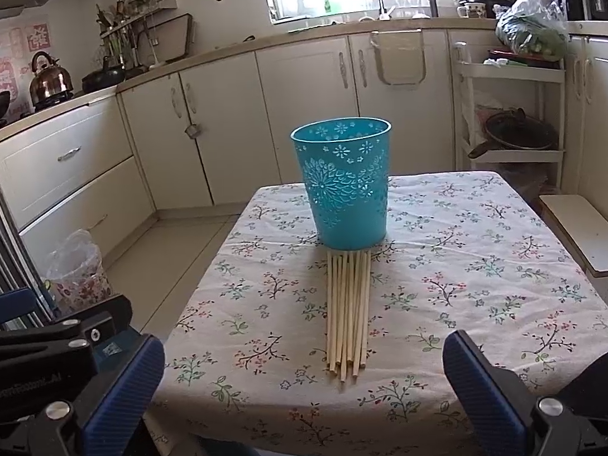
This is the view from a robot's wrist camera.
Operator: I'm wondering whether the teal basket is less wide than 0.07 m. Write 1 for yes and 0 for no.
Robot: 0
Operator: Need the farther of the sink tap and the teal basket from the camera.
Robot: the sink tap
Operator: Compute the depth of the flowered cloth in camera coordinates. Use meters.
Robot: 0.410 m
